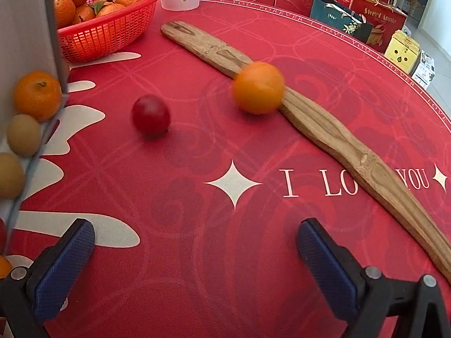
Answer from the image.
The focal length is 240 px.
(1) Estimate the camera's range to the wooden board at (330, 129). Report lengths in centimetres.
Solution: about 14.2 cm
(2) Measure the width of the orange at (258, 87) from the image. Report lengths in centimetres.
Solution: about 3.3 cm
